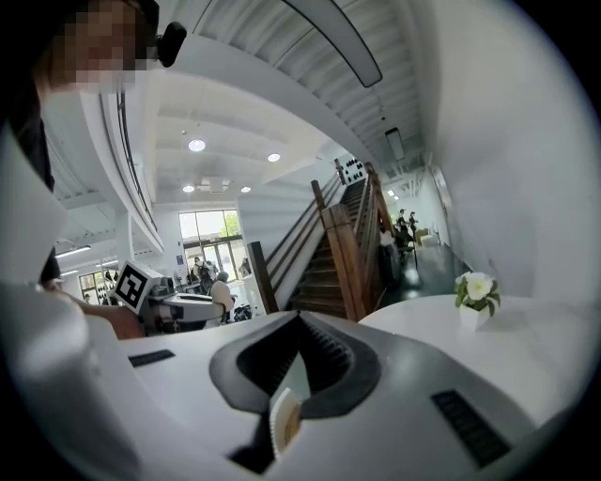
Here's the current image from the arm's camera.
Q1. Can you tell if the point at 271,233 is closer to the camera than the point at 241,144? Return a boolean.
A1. true

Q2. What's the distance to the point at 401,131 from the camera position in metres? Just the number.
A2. 1.89

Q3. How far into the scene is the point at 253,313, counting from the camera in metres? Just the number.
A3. 2.37

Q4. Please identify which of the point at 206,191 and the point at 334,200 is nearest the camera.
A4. point at 334,200

